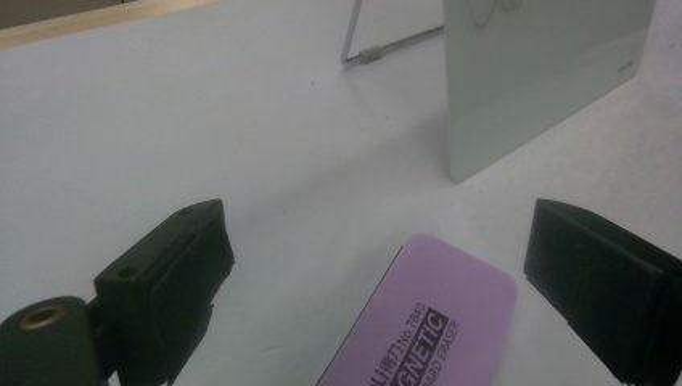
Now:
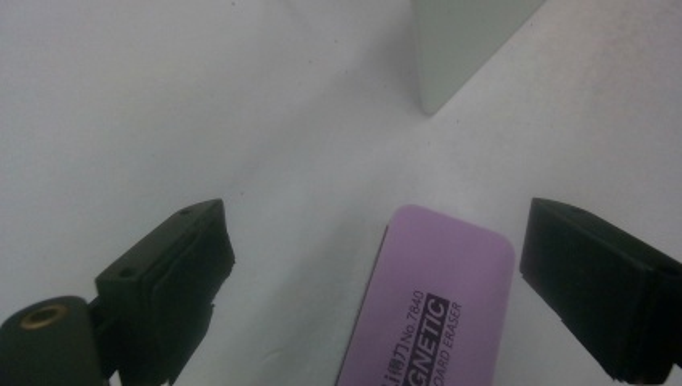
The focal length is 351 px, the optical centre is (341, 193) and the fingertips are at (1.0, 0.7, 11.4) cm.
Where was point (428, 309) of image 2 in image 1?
[427, 321]
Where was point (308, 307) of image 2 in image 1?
[315, 316]
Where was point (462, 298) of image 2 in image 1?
[460, 318]
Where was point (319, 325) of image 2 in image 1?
[322, 334]
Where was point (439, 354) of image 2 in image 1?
[432, 363]
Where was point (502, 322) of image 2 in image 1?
[499, 349]
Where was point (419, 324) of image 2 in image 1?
[416, 332]
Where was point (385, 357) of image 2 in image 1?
[379, 353]
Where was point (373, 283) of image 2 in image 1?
[380, 290]
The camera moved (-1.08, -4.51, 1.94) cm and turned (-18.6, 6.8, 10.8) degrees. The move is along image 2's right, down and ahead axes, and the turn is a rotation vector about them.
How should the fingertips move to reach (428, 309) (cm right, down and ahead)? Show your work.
Match in image 1: (427, 321)
Lens distortion: small
Without the rotation = (427, 321) rotated by (18.6, -6.8, -10.8) degrees = (391, 188)
Shift in y = 188 − 309 = -121 px
Pixels from centre = 188 − 193 = -5 px
Depth = (focal length × move down − pixels from centre × move ahead) / shift = (351 × (-4.51) − (-5) × 1.94) / (-121) = (-1583.01 − (-9.7)) / (-121) = -1573.31 / (-121) = 13.0 cm
Right of the camera = (x − centre x) × depth / focal length = (428 − 341) × 13.0 / 351 = 3.2 cm
Down from the camera = (y − centre y) × depth / focal length = (309 − 193) × 13.0 / 351 = 4.3 cm
From the fingertips = (right, down, depth) − fingertips = (3.2, 4.3, 13.0) − (1.0, 0.7, 11.4) = (2.2, 3.6, 1.6) cm
Between the fingers? no
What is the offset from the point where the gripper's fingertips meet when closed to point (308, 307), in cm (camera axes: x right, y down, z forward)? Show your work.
Match in image 1: (315, 316)
Lens distortion: small
Without the rotation = (315, 316) rotated by (18.6, -6.8, -10.8) degrees = (287, 205)
Shift in y = 205 − 307 = -102 px
Pixels from centre = 205 − 193 = 12 px
Depth = (focal length × move down − pixels from centre × move ahead) / shift = (351 × (-4.51) − 12 × 1.94) / (-102) = (-1583.01 − 23.28) / (-102) = -1606.29 / (-102) = 15.7 cm
Right of the camera = (x − centre x) × depth / focal length = (308 − 341) × 15.7 / 351 = -1.5 cm
Down from the camera = (y − centre y) × depth / focal length = (307 − 193) × 15.7 / 351 = 5.1 cm
From the fingertips = (right, down, depth) − fingertips = (-1.5, 5.1, 15.7) − (1.0, 0.7, 11.4) = (-2.5, 4.4, 4.3) cm
Between the fingers? no
